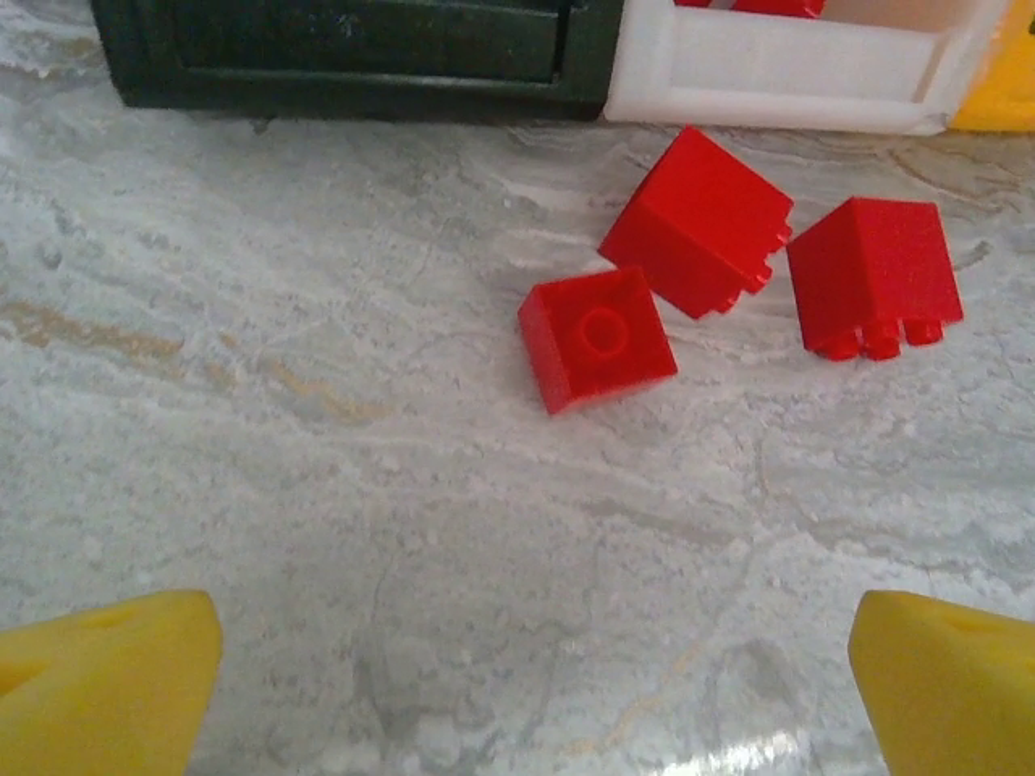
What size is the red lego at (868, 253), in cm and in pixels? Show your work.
True size: about 4.9 cm
Endpoints: (857, 197), (889, 357)
Apparent size = sqrt((889 - 857)^2 + (357 - 197)^2) = 163 px
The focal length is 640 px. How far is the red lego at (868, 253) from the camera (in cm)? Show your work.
Distance = focal length * true size / apparent size = 640 * 4.9 / 163 = 19.2 cm
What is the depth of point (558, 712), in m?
0.16
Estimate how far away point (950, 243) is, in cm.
23.4
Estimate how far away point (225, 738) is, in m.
0.14
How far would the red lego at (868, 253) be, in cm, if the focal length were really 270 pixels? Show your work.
Distance = focal length * true size / apparent size = 270 * 4.9 / 163 = 8.1 cm
